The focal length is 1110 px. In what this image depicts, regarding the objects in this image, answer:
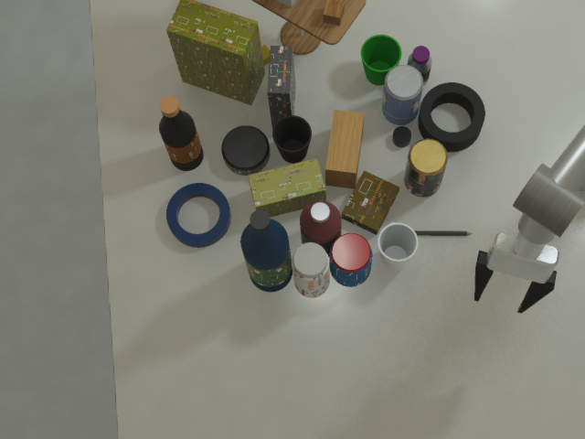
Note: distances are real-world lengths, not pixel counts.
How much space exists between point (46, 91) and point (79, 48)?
5.91 inches

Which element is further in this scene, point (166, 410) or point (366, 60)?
point (366, 60)

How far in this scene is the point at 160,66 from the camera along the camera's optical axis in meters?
2.053

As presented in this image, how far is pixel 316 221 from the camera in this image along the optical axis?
179.5 centimetres

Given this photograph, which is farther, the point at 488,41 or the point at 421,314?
the point at 488,41

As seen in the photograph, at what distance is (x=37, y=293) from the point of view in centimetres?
282.3

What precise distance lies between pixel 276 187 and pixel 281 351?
27.8cm

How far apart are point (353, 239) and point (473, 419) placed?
360 mm

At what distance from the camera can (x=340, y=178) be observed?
1928 mm

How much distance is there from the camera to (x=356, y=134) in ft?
6.265

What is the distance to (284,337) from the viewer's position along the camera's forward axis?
1895 mm

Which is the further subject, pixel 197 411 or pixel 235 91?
pixel 235 91

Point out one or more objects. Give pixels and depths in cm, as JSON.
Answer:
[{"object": "box", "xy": [281, 82], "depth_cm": 185.3}, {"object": "can", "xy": [246, 150], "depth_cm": 196.1}]

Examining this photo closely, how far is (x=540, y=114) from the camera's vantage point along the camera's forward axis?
199.8 centimetres

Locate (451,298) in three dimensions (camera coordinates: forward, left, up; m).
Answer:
(1.904, -0.272, -0.135)

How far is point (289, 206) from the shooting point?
1.926 meters

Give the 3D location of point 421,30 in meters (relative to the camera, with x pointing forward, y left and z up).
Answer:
(2.056, -0.239, 0.349)

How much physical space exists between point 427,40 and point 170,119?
21.19 inches
